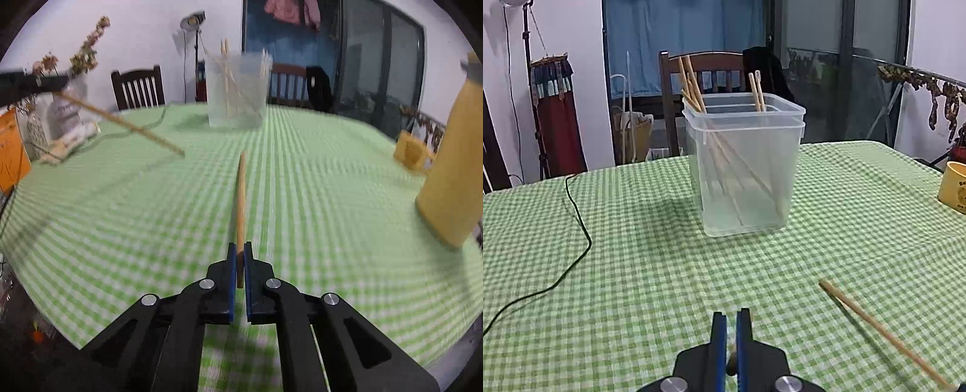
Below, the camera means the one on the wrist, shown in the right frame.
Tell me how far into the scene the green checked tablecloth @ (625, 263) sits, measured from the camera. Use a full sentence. The picture puts the green checked tablecloth @ (625, 263) at a depth of 401 millimetres.
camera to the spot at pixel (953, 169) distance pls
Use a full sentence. Judging by eye, the spot at pixel (953, 169) is 530 millimetres from the camera.
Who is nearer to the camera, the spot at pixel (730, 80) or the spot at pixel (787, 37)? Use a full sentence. Of the spot at pixel (730, 80) and the spot at pixel (787, 37), the shallower in depth is the spot at pixel (730, 80).
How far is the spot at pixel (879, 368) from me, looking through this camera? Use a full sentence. The distance from the camera to the spot at pixel (879, 368) is 255 millimetres.
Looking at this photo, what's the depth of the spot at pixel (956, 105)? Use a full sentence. The range from the camera to the spot at pixel (956, 105) is 1534 millimetres.
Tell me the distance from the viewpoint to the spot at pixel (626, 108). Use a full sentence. The distance between the camera and the spot at pixel (626, 108) comes out to 2937 millimetres.
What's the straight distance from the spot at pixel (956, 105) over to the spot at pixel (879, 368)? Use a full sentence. The Euclidean distance from the spot at pixel (956, 105) to the spot at pixel (879, 368) measures 1902 millimetres.
